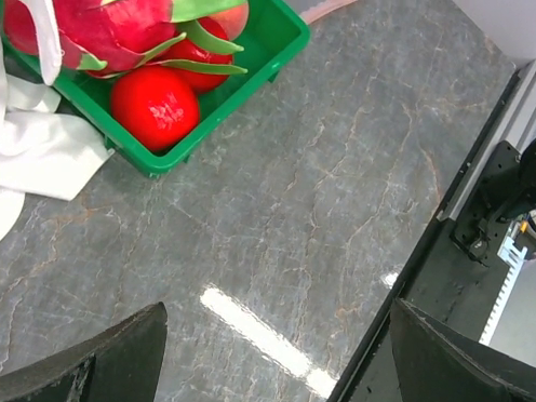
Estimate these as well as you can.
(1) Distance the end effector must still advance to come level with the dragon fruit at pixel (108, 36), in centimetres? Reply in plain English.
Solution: Along the gripper's pointing direction, the dragon fruit at pixel (108, 36) lies ahead of the fingertips by 25.1cm.
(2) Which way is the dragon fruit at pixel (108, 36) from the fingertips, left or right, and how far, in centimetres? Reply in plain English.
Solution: Seen from the wrist camera, the dragon fruit at pixel (108, 36) is offset from the fingertips by 12.8cm to the left.
